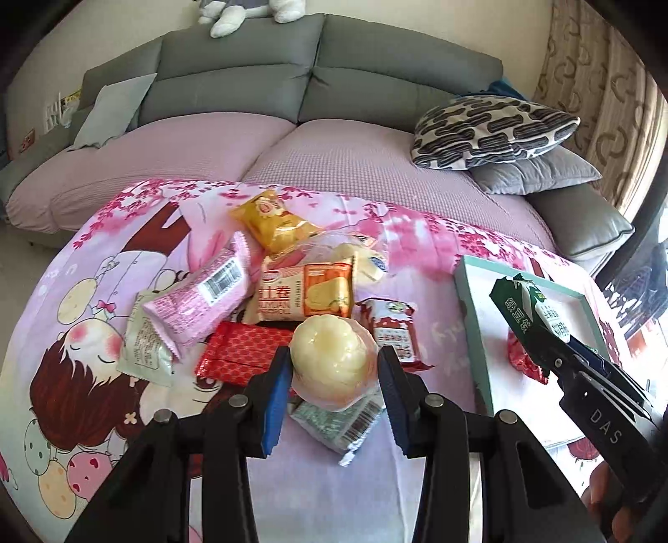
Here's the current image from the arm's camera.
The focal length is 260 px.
Say which is nearer to the lens: the flat red pack seen at x=242, y=351 or the tray seen at x=472, y=313. Answer: The flat red pack
From this vantage point, how far off is the pink pack seen at x=205, y=299? Answer: Roughly 6.9 in
Estimate the distance from the camera to the biscuit pack seen at x=528, y=311. Answer: Roughly 5.4 in
Guess how far the yellow bag seen at x=274, y=222 is from the lens. Answer: Roughly 10.0 in
farther from camera: the orange swiss-roll pack seen at x=307, y=295 than point x=433, y=218? Answer: No
